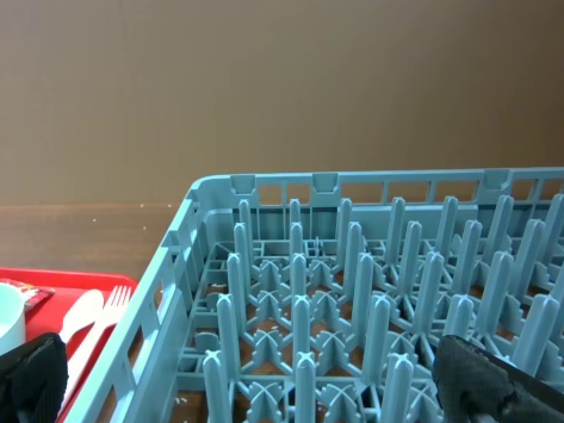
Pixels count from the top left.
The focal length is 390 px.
Prompt: what is distance of pixel x=291, y=299 to the camera
Response: 0.383 m

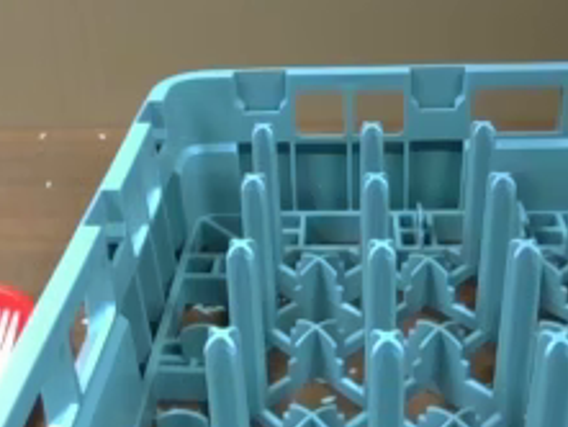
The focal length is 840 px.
Prompt: what is distance of pixel x=268, y=168 to the camera
Response: 0.444 m

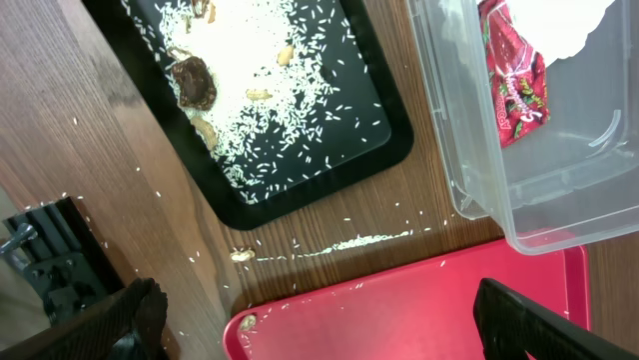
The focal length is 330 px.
Prompt: what is distance of pixel x=621, y=63 to the camera
Response: 0.290 m

